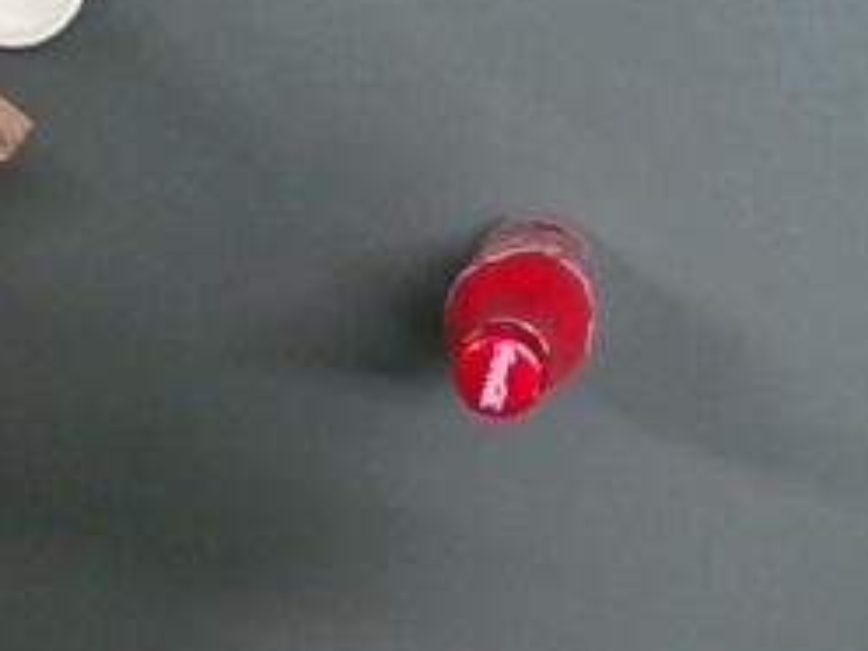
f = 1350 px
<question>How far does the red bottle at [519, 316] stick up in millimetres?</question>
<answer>191 mm</answer>
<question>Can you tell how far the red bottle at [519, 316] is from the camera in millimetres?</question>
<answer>425 mm</answer>
